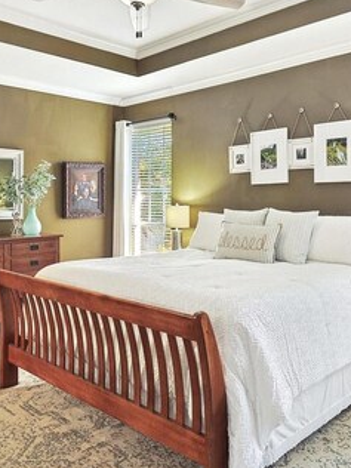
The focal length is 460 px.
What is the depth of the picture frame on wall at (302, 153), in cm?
424.2
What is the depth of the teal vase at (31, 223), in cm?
487.5
